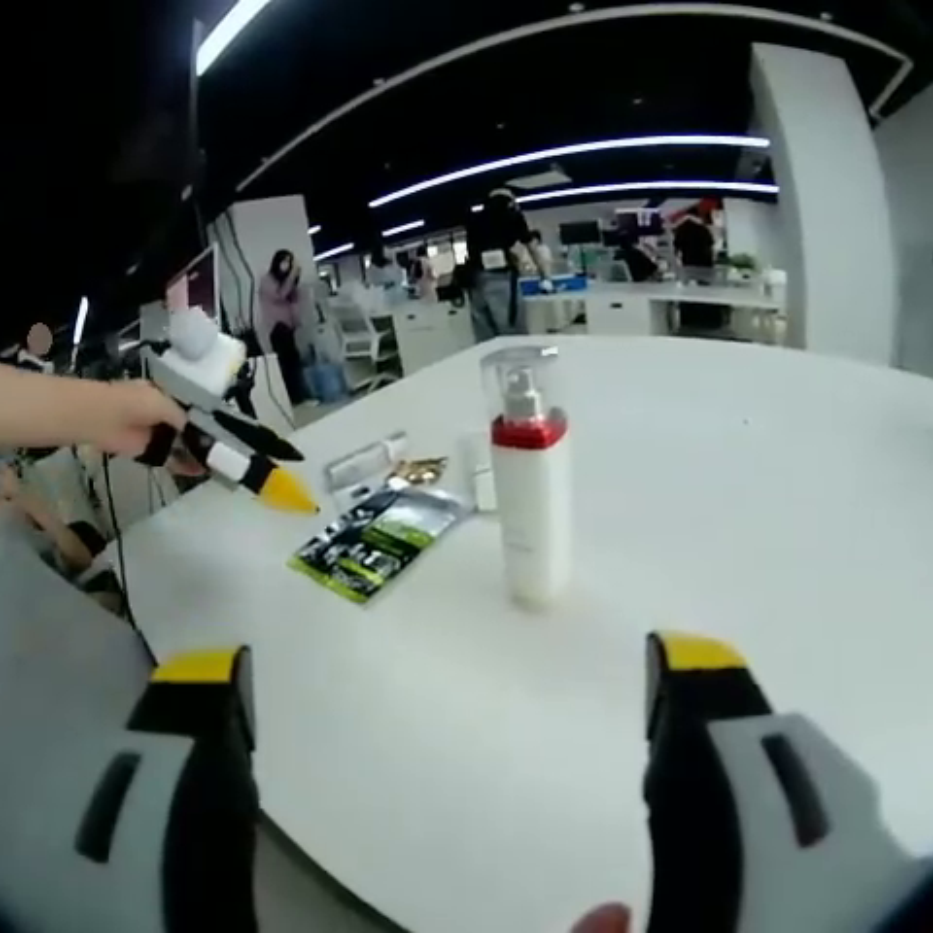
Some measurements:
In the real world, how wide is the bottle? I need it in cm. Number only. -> 4.3
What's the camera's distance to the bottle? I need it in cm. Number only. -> 21.0
